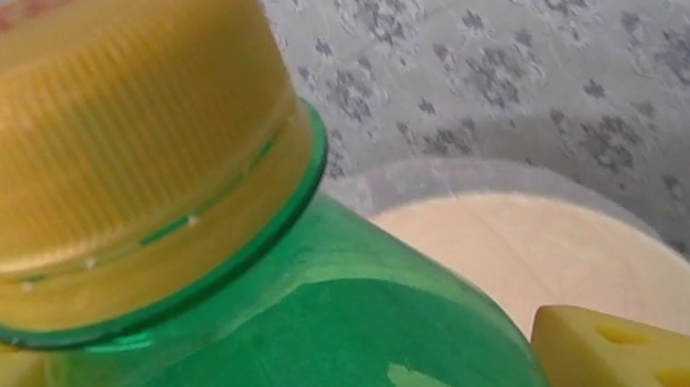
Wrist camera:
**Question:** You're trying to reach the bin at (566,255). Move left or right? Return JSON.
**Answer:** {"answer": "right"}

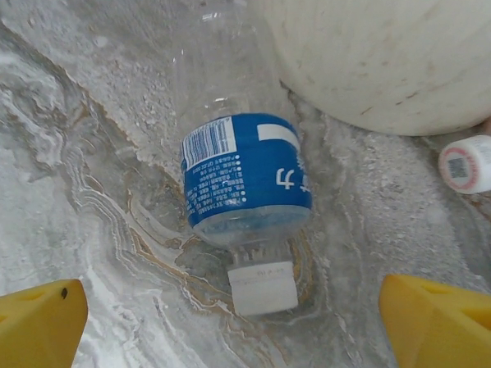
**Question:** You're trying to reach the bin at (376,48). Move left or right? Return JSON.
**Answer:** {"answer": "right"}

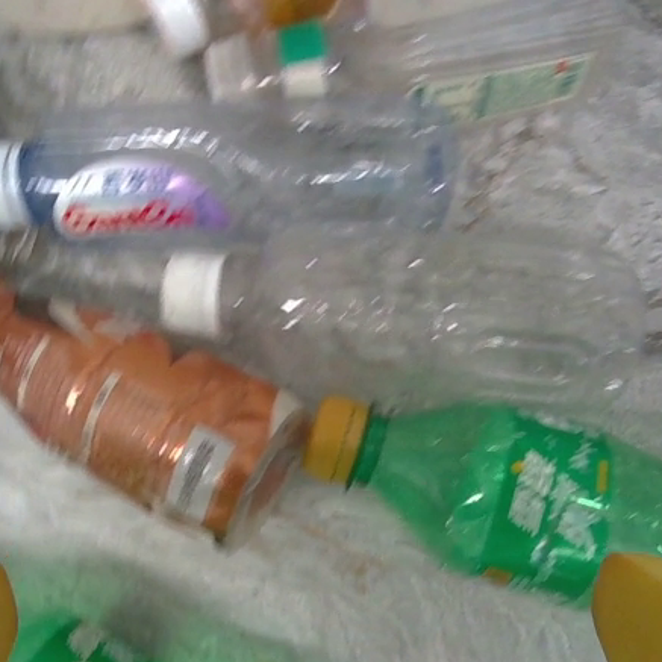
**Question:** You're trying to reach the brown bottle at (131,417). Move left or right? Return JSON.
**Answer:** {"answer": "left"}

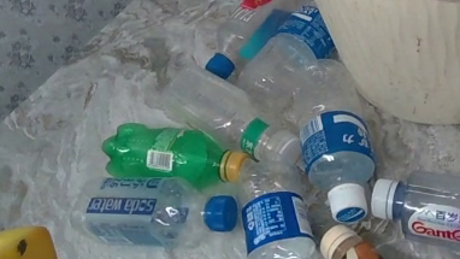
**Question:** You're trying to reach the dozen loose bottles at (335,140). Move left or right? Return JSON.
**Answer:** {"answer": "right"}

